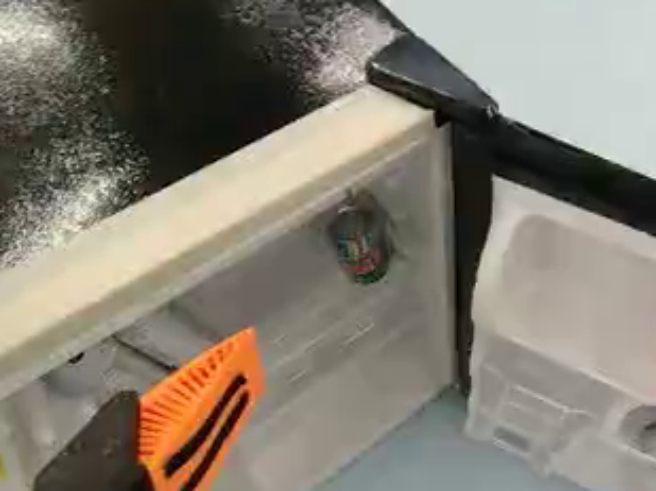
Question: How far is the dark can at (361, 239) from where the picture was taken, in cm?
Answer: Looks like 62.8 cm.

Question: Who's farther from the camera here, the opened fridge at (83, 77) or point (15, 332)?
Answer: The farther one is the opened fridge at (83, 77).

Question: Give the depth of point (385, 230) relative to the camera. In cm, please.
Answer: Around 65.2 cm.

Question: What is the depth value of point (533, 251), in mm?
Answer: Its depth is about 366 mm.

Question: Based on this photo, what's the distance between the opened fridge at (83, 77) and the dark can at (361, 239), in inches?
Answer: About 12.4 in apart.

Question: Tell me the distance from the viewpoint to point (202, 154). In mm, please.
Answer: It's 367 mm away.

